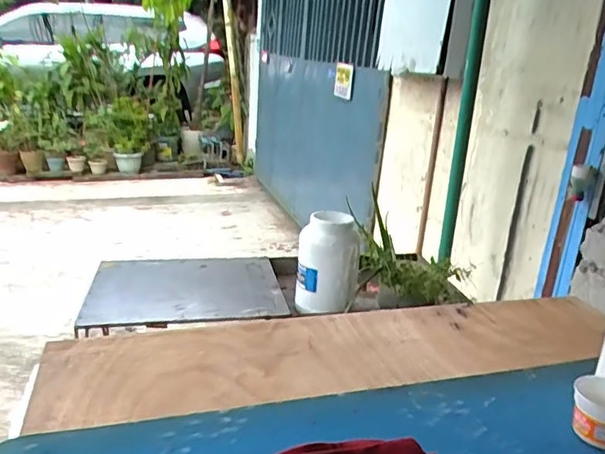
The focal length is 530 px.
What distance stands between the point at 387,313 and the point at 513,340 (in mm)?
270

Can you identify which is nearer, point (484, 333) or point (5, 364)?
point (484, 333)

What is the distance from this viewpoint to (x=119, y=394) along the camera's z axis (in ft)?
2.85

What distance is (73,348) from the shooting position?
0.98m

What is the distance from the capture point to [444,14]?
232.4cm

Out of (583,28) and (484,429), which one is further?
(583,28)

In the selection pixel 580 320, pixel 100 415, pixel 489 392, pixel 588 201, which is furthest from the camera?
pixel 588 201

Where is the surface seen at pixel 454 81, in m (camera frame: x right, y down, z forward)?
(0.656, -0.626, 2.287)

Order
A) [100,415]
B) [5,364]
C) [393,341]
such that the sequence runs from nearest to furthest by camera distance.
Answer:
[100,415] → [393,341] → [5,364]

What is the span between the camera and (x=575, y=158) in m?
1.53

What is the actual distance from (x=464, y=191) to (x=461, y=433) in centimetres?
156.4

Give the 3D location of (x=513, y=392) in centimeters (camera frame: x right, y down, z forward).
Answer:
(37.3, 29.3, 94.0)

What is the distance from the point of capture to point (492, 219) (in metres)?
2.08

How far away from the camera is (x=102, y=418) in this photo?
0.81 metres

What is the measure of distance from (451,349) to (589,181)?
769 millimetres

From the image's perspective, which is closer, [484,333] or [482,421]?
[482,421]

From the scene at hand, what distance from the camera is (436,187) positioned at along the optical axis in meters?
2.49

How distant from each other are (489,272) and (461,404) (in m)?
1.28

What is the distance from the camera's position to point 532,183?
190.3 cm

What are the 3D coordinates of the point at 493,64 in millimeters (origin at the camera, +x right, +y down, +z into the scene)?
(731, -622, 2034)

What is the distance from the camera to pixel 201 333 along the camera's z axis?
107.0 centimetres

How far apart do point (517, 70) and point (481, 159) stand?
1.213 ft

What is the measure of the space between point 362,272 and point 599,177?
28.65 inches
